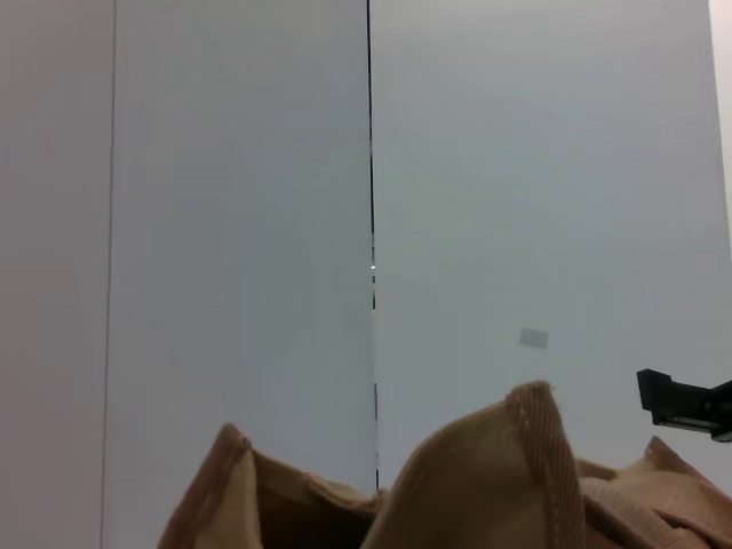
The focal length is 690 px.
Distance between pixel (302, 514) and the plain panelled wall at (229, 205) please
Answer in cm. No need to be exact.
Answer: About 46 cm
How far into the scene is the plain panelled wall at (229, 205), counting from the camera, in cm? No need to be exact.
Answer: About 66 cm
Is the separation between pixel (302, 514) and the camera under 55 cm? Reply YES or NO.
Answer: YES
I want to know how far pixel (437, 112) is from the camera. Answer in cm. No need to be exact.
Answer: About 86 cm
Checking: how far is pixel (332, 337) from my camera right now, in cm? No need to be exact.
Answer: About 79 cm
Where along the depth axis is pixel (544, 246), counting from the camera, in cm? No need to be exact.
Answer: About 79 cm
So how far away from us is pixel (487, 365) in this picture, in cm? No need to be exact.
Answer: About 81 cm
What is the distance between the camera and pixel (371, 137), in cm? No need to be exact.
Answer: About 90 cm
